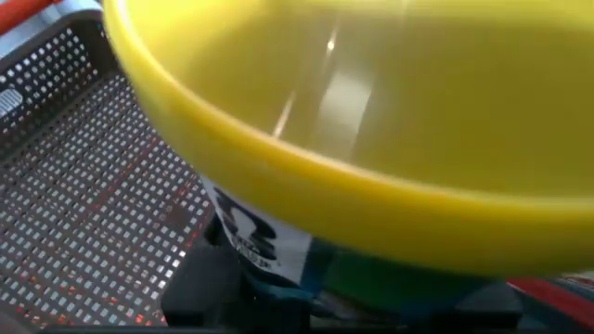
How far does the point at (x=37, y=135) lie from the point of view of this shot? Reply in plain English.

Maybe 34.3 cm.

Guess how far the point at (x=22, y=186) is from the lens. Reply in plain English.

Its depth is about 31.6 cm.

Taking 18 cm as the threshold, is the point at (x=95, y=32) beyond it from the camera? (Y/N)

Y.

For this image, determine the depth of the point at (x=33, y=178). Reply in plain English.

About 31.9 cm.

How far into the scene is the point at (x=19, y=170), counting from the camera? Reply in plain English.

That's 32.4 cm.

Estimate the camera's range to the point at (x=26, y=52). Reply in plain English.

That's 32.7 cm.

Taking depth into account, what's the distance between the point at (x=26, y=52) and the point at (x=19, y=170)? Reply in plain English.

Estimated: 12.9 cm.

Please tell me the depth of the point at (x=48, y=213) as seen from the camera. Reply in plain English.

Approximately 30.1 cm.

